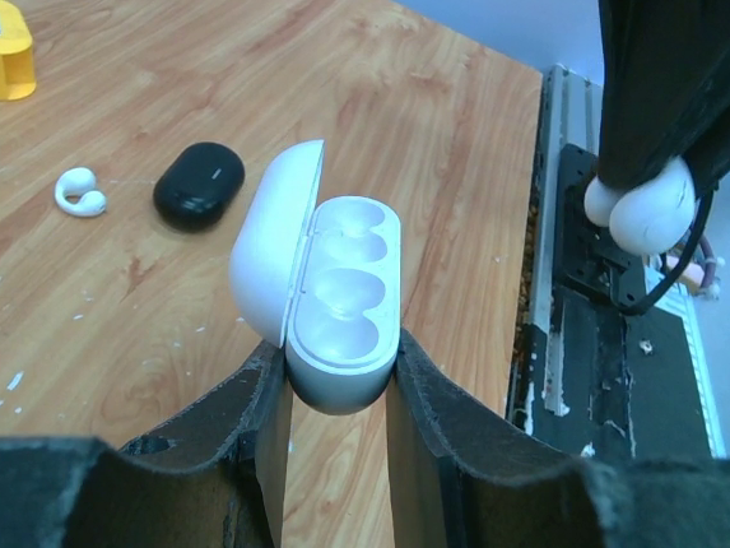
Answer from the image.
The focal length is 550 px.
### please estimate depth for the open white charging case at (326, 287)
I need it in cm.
approximately 12.2 cm

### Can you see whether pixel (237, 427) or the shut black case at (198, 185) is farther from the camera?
the shut black case at (198, 185)

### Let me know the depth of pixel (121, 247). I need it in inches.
approximately 10.9 in

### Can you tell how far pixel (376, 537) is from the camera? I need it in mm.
approximately 227 mm

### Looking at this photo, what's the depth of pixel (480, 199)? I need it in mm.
approximately 422 mm

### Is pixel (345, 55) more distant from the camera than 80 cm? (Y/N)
N

